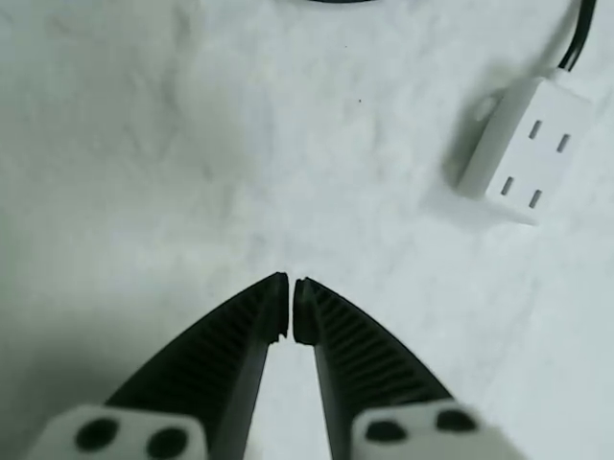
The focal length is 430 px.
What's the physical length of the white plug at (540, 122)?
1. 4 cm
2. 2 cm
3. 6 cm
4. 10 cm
3
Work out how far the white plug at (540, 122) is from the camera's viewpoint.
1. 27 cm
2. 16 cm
2
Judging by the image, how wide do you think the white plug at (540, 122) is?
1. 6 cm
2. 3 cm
2
